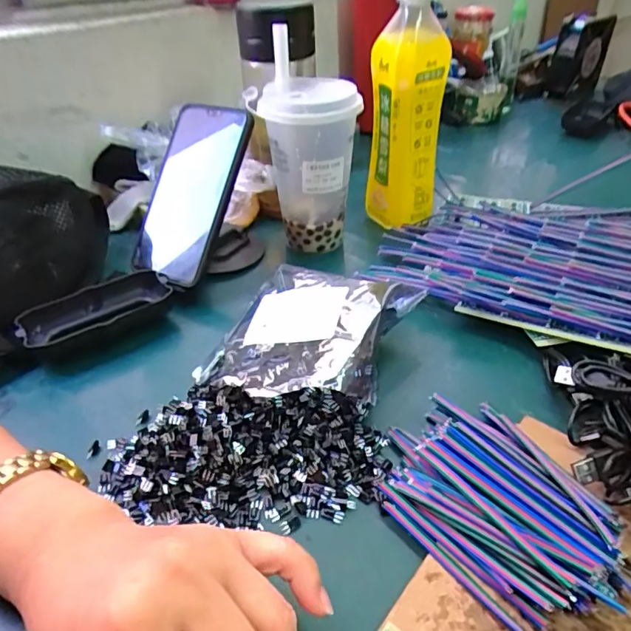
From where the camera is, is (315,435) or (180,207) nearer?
(315,435)

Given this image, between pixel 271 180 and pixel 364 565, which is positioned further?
pixel 271 180

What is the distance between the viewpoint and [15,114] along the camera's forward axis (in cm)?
47.7

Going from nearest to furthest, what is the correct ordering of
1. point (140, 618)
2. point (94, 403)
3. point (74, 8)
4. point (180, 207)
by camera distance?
point (140, 618) → point (94, 403) → point (74, 8) → point (180, 207)

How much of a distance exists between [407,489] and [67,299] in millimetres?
296

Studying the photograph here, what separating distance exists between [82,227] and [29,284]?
0.09m

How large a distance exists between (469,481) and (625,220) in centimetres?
33.0

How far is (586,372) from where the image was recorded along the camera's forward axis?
1.021ft

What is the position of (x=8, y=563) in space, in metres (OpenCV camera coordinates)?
(-0.131, 0.106, 0.213)

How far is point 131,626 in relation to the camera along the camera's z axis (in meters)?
0.16

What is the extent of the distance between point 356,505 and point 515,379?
0.15 m

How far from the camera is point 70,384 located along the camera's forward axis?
1.186ft

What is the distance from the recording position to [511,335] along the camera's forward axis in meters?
0.38

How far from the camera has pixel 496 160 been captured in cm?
76.8

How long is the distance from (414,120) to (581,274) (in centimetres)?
19.9

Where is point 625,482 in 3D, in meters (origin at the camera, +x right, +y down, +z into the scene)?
(0.167, 0.090, 0.269)

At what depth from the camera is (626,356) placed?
334mm

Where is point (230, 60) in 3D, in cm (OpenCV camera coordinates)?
(-8.5, -25.5, 50.1)

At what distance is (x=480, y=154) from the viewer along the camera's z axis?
0.76 metres

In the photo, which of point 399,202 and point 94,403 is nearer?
point 94,403

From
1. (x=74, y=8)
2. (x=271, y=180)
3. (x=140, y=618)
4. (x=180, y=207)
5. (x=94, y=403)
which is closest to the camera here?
(x=140, y=618)

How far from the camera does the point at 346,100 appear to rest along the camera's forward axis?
1.309ft

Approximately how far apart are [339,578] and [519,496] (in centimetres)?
10.1
